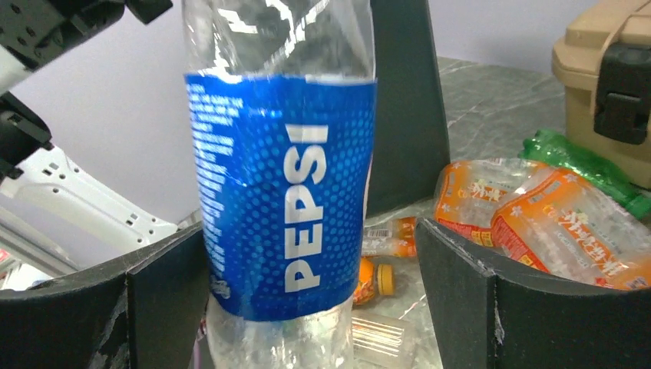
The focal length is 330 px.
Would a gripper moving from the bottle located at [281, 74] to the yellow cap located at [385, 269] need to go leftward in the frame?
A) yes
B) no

B

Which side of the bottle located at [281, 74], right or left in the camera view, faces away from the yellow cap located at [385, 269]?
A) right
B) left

B

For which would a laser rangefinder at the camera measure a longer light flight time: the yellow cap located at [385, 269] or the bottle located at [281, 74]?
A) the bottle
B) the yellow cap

B

